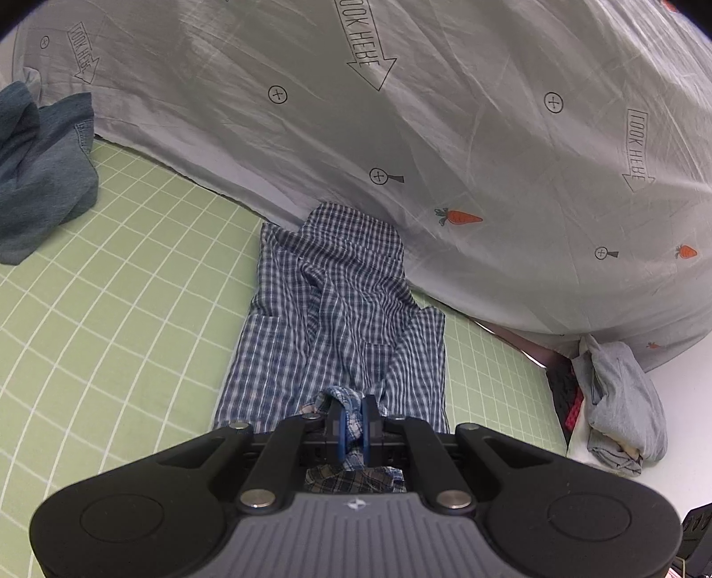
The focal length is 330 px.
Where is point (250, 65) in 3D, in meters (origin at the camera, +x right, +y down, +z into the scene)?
(-0.139, -0.343, 0.323)

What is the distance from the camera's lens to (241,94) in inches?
14.06

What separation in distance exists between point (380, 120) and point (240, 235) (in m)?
0.237

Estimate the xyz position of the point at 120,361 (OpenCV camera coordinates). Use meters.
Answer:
(-0.205, 0.032, 0.236)

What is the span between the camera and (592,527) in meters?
0.042

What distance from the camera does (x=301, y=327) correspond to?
0.340 metres

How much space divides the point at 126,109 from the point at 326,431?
57.3 centimetres

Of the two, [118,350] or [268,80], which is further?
[268,80]

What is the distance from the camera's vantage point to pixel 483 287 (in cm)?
57.2

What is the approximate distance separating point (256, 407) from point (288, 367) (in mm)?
53

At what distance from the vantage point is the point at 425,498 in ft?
0.202

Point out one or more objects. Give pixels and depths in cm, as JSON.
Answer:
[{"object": "sheet", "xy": [445, 133], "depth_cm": 36.5}, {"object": "green mat", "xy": [111, 266], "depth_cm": 27.5}, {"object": "shirt", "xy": [330, 312], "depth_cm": 37.7}]

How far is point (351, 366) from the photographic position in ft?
1.100

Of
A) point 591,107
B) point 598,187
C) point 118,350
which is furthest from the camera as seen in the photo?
point 598,187

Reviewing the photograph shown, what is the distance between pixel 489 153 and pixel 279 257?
31.0cm

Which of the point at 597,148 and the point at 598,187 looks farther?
the point at 598,187

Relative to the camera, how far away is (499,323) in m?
0.619

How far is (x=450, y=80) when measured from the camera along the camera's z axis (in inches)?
12.07
